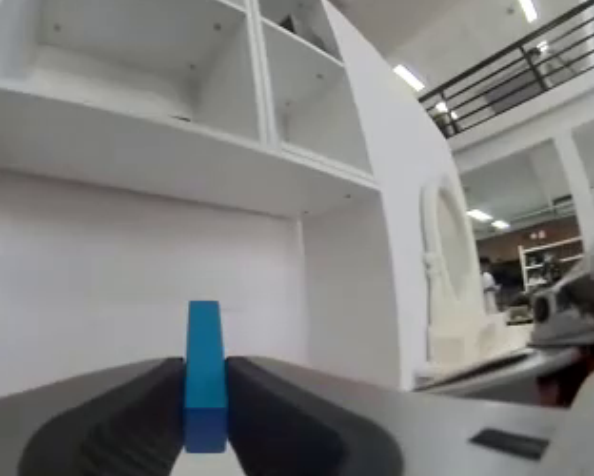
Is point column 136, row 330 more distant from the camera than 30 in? no
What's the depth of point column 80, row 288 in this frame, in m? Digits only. 0.359
